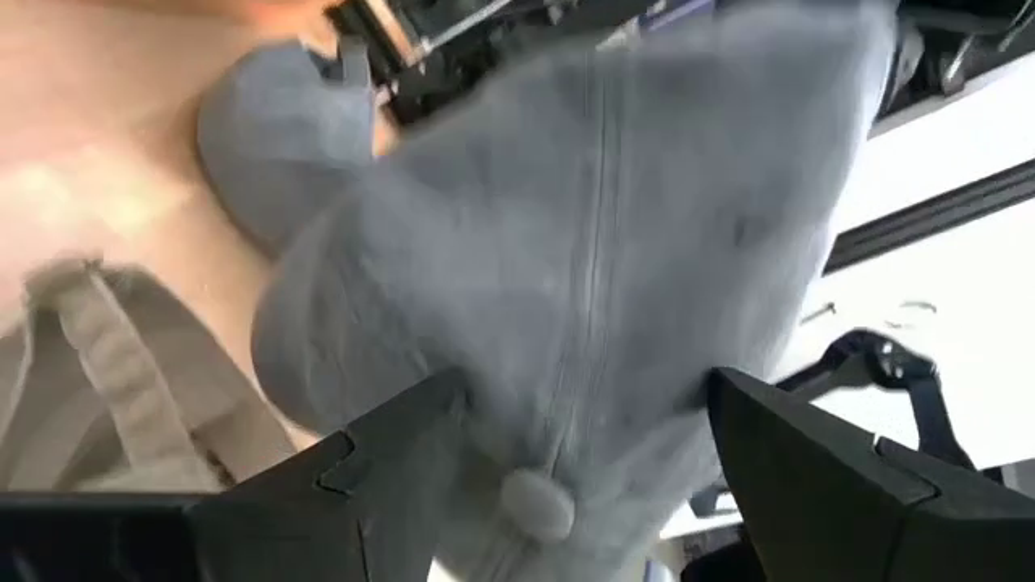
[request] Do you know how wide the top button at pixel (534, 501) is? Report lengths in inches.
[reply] ~0.7 inches.
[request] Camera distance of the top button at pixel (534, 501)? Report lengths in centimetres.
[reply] ~10.7 centimetres.
